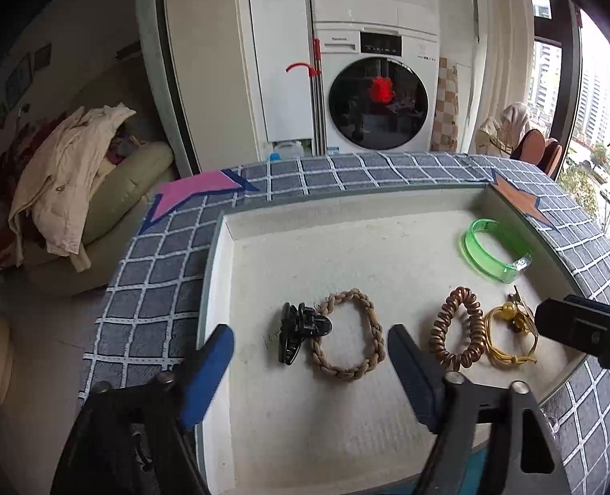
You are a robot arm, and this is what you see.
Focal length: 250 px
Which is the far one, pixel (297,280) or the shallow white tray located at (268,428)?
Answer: pixel (297,280)
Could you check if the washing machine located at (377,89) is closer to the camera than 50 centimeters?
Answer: Nope.
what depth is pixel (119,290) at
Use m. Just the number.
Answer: 0.197
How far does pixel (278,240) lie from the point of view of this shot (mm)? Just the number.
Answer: 220
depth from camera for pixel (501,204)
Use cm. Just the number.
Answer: 20.3
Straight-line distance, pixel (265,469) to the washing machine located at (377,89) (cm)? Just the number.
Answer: 124.9
